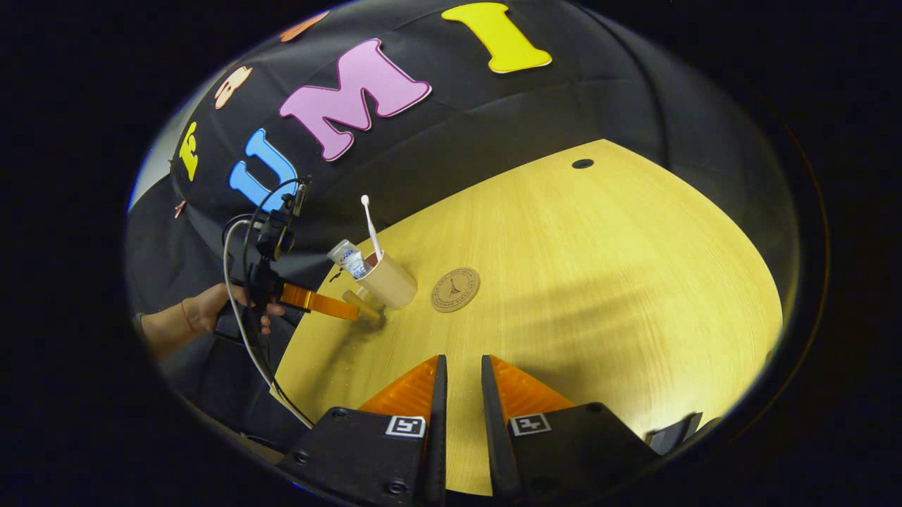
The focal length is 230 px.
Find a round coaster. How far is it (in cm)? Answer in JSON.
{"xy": [455, 289], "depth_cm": 35.4}
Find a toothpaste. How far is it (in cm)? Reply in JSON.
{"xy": [346, 255], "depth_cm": 34.3}
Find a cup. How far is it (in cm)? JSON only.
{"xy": [386, 282], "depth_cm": 36.7}
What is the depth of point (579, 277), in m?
0.241
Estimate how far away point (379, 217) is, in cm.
72.6
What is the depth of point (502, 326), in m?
0.257
